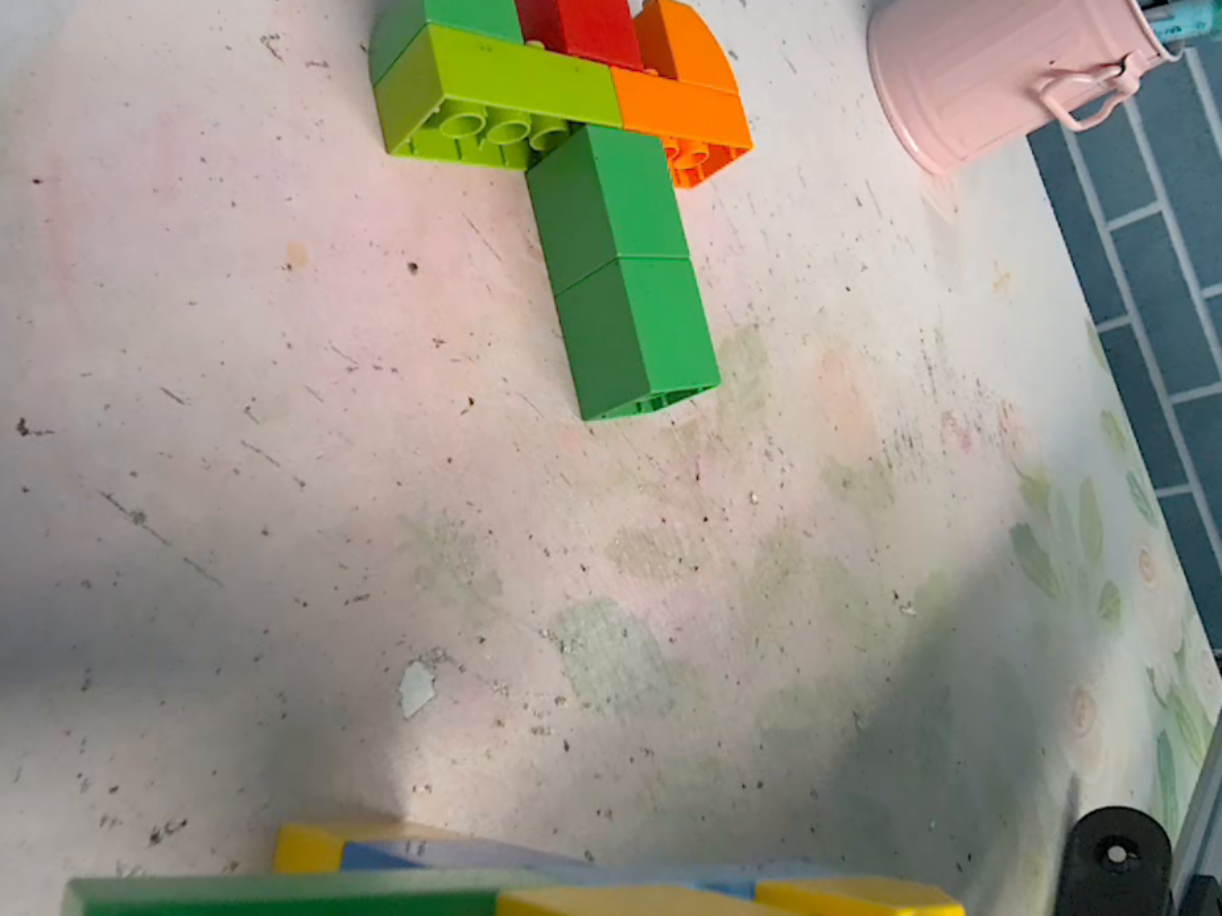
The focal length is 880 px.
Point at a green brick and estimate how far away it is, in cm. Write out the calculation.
Pixel: (634, 321)
Edges: (618, 259), (654, 409)
Span in pixels = √((654 - 618)² + (409 - 259)²) = 154 px
Actual span ≈ 4.3 cm
Depth = focal length × actual span / span in pixels = 880 × 4.3 / 154 = 24.6 cm
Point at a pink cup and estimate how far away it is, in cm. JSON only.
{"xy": [1022, 34], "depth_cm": 41.2}
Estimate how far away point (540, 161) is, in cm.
27.8
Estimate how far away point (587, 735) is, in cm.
25.4
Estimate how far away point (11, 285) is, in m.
0.183
